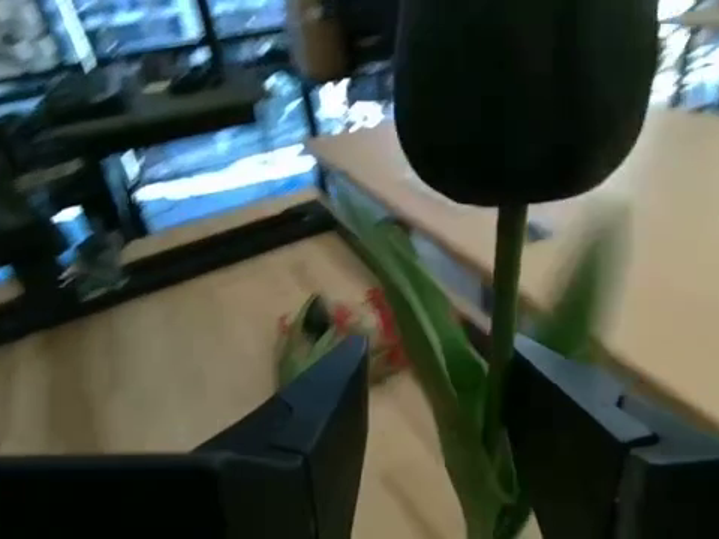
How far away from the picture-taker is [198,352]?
0.531 metres

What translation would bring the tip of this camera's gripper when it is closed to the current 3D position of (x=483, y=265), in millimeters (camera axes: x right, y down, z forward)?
(136, -23, 489)

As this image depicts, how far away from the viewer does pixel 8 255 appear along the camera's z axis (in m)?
0.543

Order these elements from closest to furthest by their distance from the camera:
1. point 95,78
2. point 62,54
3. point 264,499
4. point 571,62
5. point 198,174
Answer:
point 264,499, point 571,62, point 95,78, point 62,54, point 198,174

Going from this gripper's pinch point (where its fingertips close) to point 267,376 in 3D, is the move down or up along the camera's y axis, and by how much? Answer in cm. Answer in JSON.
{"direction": "down", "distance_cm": 8.6}

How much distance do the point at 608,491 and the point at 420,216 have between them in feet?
2.278

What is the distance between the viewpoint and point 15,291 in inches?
26.18

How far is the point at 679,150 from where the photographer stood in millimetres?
841

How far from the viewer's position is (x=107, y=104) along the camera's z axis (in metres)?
0.916

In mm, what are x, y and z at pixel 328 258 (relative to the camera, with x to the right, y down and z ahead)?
(-40, -15, 666)

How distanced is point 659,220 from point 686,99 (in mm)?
2971

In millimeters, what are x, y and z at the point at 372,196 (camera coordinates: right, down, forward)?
(24, -126, 849)

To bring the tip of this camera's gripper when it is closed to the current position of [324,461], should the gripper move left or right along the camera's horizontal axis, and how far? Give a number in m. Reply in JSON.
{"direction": "left", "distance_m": 0.023}

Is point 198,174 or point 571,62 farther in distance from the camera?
point 198,174

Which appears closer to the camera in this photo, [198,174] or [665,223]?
[665,223]

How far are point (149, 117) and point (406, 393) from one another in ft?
2.442

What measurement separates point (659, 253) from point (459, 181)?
0.606m

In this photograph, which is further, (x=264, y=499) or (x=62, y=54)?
(x=62, y=54)

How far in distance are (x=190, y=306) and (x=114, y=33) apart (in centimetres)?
304.5

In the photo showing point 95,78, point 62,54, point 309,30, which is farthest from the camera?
point 62,54

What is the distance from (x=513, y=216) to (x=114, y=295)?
645 mm

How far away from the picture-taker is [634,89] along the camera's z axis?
7.2cm

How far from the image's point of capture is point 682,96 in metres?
2.906

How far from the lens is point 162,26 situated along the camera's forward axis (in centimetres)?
307.4

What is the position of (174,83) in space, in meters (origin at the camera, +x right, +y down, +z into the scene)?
(-0.385, -0.390, 1.040)

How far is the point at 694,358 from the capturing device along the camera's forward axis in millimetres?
425

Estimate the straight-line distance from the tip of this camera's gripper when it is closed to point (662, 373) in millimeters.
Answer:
407
